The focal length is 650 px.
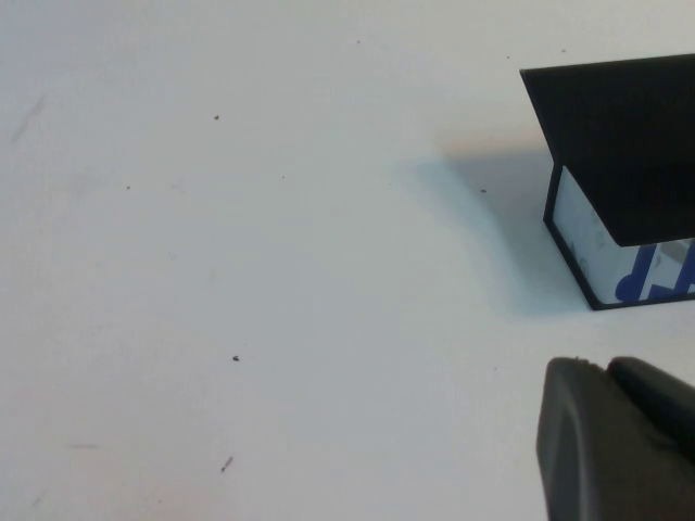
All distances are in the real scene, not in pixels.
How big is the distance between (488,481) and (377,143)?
231 millimetres

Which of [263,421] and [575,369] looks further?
[263,421]

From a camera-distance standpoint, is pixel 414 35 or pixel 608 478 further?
pixel 414 35

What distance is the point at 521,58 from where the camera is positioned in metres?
0.475

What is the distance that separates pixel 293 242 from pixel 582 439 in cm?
26.6

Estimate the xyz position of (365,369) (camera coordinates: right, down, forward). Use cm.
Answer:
(0.9, 4.3, 27.9)

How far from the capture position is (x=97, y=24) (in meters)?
0.573

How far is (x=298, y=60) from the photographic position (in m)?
0.497

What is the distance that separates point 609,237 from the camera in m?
0.278

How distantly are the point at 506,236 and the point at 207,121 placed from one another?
0.720ft

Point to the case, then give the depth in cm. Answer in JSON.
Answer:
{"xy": [618, 140], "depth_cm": 30.4}

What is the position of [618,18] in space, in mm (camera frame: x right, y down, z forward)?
(212, -193, 510)

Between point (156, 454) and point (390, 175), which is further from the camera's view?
point (390, 175)

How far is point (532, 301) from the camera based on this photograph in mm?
303

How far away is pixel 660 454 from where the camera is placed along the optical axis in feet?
0.267

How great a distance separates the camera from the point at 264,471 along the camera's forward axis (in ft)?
0.812

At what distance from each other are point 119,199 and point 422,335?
0.660 ft

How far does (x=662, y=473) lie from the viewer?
0.077 meters
